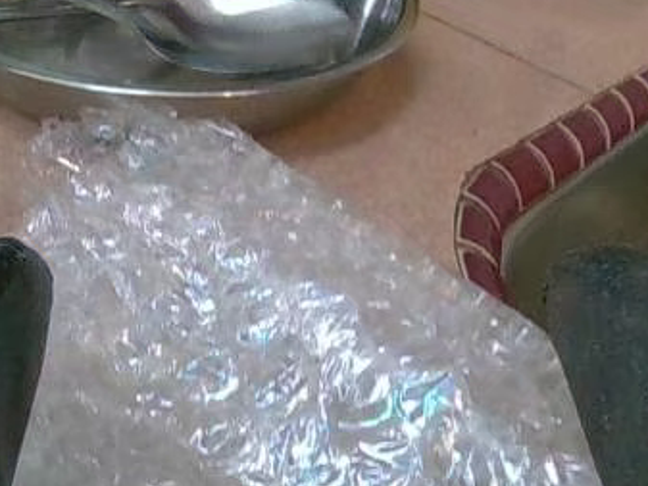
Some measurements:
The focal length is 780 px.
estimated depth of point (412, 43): 298 millimeters
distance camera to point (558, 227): 263 millimeters
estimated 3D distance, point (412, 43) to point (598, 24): 88 millimeters
